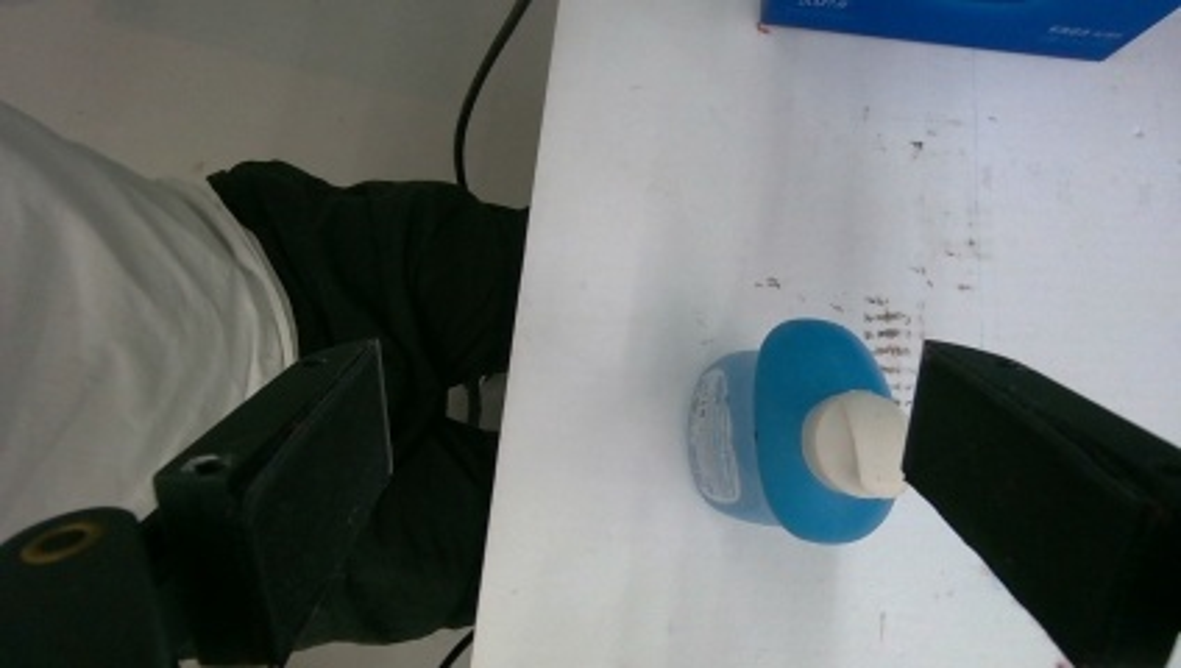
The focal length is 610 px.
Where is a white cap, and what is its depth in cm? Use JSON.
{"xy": [853, 427], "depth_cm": 18.3}
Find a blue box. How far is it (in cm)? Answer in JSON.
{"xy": [1068, 29], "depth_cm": 39.8}
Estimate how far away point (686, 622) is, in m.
0.354
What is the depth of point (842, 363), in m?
0.217
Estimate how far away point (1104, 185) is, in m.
0.408
